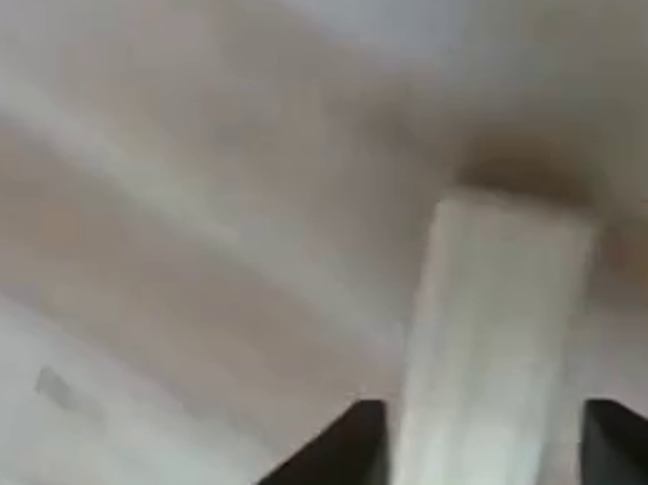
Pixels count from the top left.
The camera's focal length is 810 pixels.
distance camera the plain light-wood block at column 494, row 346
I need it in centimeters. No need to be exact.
around 13 cm
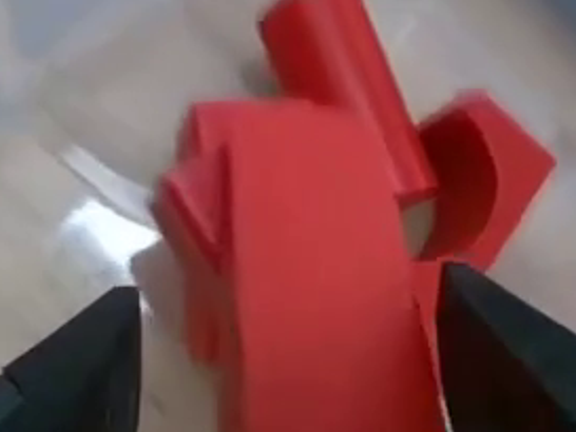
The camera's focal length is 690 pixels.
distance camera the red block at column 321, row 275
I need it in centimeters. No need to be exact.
around 12 cm
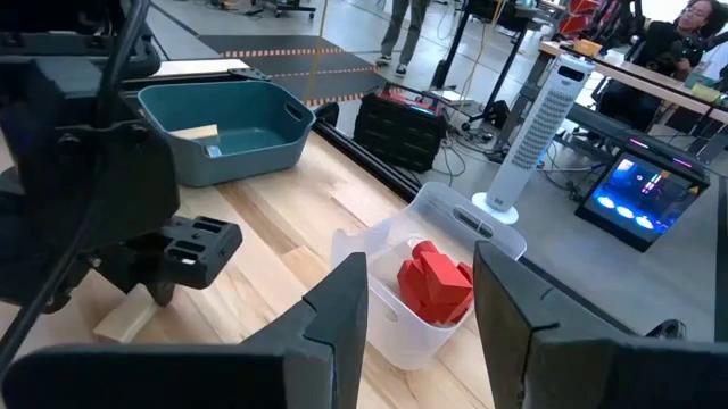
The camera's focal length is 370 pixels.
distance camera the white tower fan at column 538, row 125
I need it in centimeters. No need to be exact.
around 187 cm
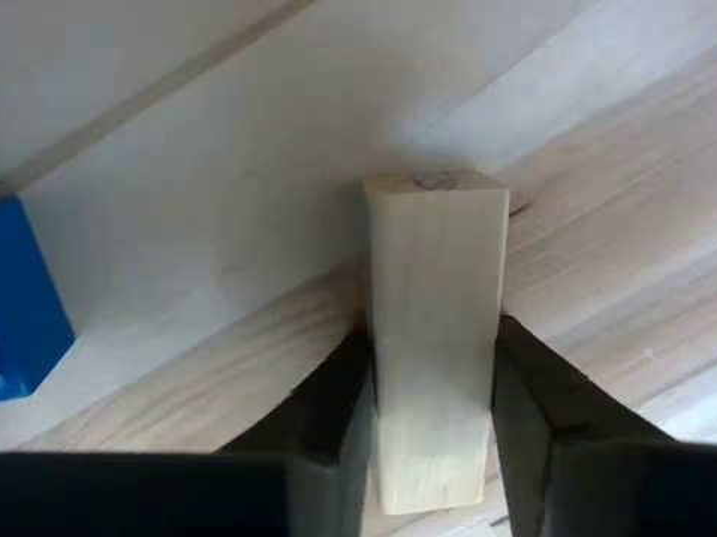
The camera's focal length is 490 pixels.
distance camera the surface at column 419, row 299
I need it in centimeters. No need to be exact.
around 9 cm
